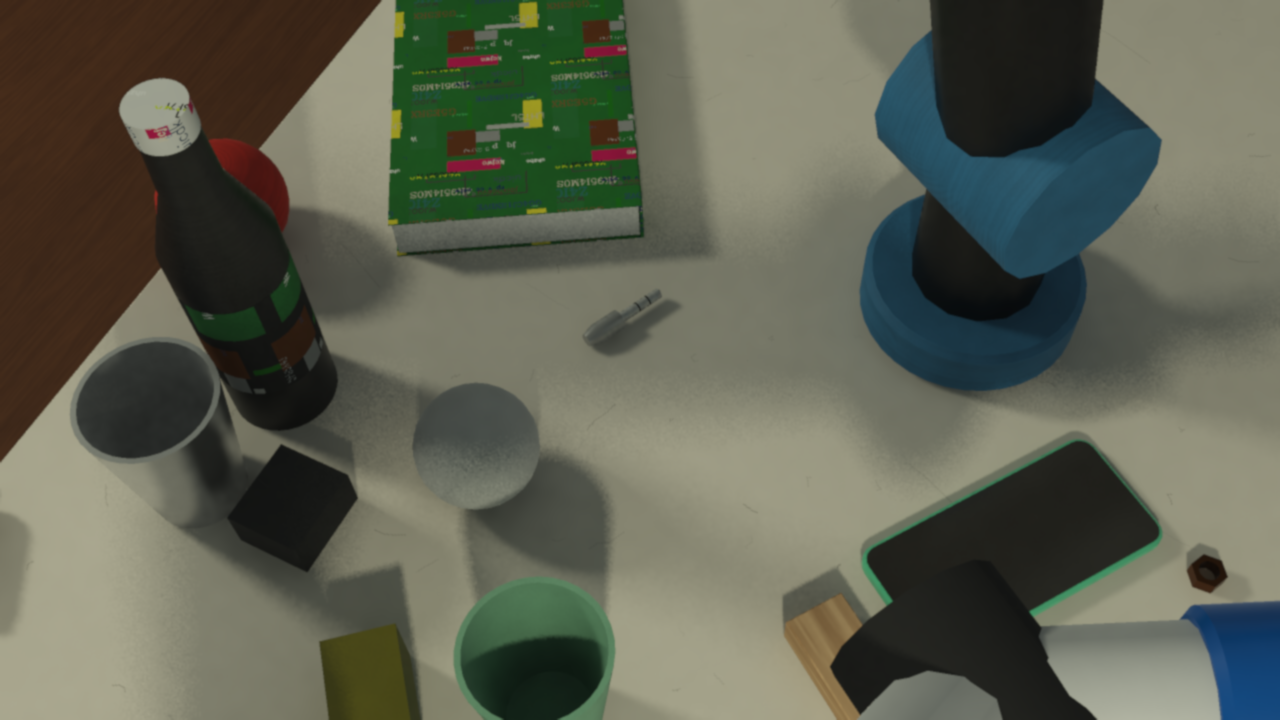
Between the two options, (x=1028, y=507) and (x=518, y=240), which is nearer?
(x=1028, y=507)

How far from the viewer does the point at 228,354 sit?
0.710 m

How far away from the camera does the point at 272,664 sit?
699 millimetres

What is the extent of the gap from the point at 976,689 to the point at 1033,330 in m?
0.370

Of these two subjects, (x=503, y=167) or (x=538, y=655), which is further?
(x=503, y=167)

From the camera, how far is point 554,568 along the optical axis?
2.374ft

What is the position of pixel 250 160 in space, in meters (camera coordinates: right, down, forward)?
(-0.226, -0.116, 0.800)

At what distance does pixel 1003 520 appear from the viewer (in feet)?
2.367

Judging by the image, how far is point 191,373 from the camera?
28.11 inches

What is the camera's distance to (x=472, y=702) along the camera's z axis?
594 mm

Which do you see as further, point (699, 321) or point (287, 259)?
point (699, 321)

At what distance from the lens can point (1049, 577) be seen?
703 mm

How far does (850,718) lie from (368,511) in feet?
0.910

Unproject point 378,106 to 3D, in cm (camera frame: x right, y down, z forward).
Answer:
(-17.2, -16.7, 90.8)

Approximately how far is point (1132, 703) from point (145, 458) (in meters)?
0.459

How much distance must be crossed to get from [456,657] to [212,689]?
0.164 meters

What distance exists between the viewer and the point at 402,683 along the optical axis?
0.648m
